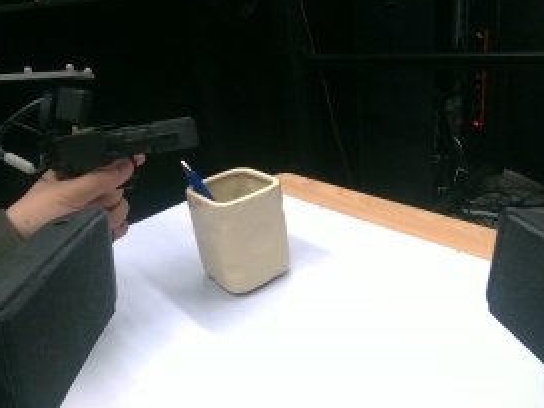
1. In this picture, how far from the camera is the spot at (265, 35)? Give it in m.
Roughly 1.356 meters
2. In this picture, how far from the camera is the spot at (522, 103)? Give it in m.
Roughly 1.812 meters
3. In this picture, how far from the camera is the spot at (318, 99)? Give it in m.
Roughly 1.538 meters
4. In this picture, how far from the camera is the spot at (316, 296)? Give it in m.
Roughly 0.440 meters
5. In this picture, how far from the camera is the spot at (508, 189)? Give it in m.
Roughly 1.993 meters
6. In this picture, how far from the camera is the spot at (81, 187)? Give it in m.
Roughly 0.370 meters
